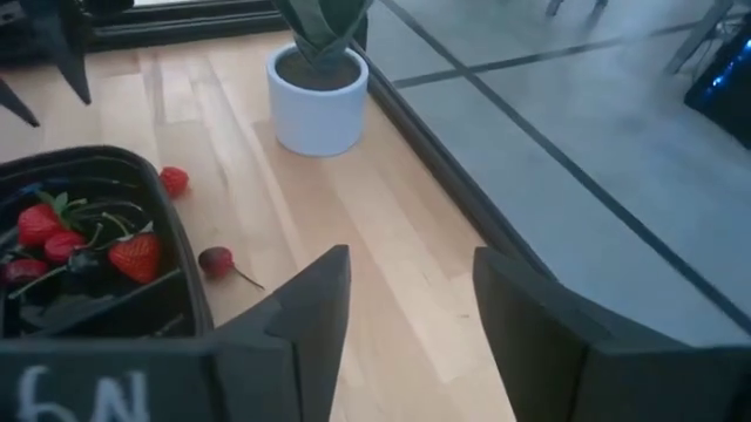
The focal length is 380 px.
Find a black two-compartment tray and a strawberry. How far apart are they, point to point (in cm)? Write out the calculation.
Black two-compartment tray: pixel (160, 308), depth ~ 25.1 cm
Strawberry: pixel (173, 176), depth ~ 33.3 cm
Offset across the image ~ 10.1 cm
Depth offset = 33.3 - 25.1 = 8.2 cm
Distance = sqrt(offset across the image**2 + depth offset**2) = sqrt(10.1**2 + 8.2**2) = 13.0 cm
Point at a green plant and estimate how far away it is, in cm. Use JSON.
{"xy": [322, 19], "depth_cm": 29.0}
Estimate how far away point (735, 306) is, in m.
1.345
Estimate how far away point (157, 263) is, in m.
0.281
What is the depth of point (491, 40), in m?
2.443
